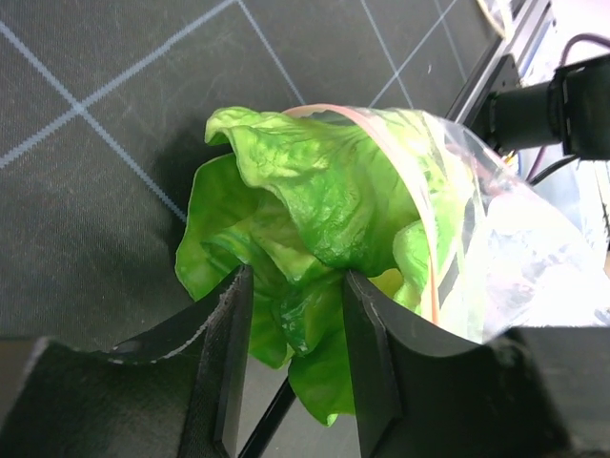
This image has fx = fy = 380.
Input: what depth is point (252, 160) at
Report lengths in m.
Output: The depth is 0.129 m.
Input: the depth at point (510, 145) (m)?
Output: Depth: 0.382 m.
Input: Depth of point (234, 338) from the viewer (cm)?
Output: About 10.2 cm.
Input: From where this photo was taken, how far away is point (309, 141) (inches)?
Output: I'd estimate 5.4 in.
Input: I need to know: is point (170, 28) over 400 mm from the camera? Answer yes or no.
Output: no
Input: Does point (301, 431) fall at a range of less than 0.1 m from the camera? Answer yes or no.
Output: no
